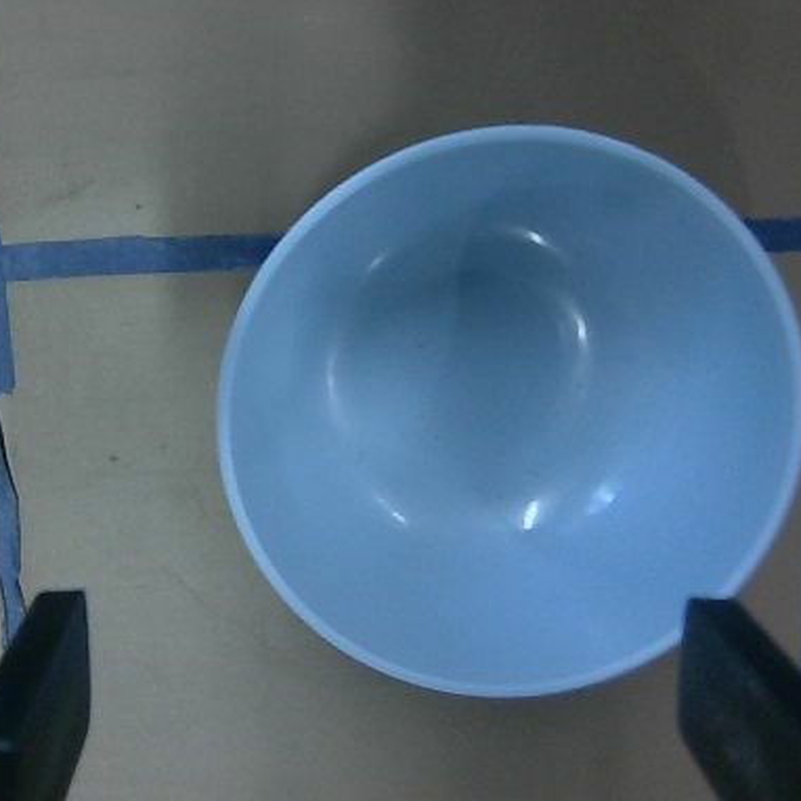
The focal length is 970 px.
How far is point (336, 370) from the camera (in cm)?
26.6
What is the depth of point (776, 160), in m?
0.27
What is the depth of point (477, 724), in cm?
30.2
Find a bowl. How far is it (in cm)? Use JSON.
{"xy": [514, 391], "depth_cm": 27.4}
